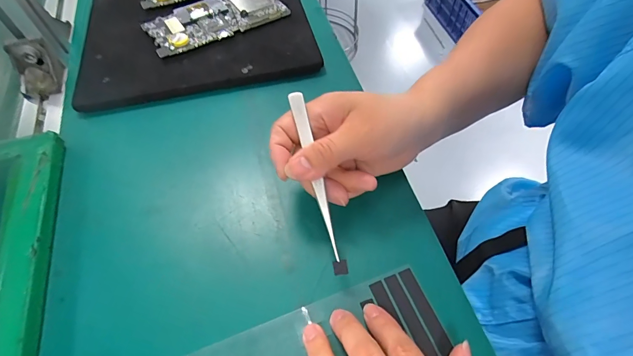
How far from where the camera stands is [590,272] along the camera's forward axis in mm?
199

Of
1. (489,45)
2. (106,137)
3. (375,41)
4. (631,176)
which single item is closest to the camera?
(631,176)

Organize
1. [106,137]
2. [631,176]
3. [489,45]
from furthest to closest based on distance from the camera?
[106,137] → [489,45] → [631,176]

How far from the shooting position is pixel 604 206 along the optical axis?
20.2cm

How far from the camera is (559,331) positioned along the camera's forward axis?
209 millimetres

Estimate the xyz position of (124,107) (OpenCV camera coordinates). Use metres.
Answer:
(-0.186, -0.068, 0.337)

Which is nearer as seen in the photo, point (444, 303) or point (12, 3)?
point (444, 303)

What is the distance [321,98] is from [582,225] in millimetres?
184

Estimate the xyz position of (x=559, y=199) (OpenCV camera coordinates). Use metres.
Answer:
(0.158, 0.014, 0.226)

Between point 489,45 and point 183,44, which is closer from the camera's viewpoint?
point 489,45

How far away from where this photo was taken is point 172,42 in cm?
36.9

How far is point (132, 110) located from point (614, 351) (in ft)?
1.303

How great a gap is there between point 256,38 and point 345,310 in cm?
29.3

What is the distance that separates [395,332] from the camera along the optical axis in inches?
8.55

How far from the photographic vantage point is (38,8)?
34.5 centimetres

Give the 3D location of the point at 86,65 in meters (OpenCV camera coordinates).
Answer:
(-0.239, -0.117, 0.363)

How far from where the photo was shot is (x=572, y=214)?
0.706 ft

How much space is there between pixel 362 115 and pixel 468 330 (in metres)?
0.162

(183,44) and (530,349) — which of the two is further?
(183,44)

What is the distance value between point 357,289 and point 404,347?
5.6 cm

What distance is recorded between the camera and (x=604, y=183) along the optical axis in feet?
0.680

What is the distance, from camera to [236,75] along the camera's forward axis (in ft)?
1.169

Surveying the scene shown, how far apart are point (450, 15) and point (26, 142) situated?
1445 millimetres
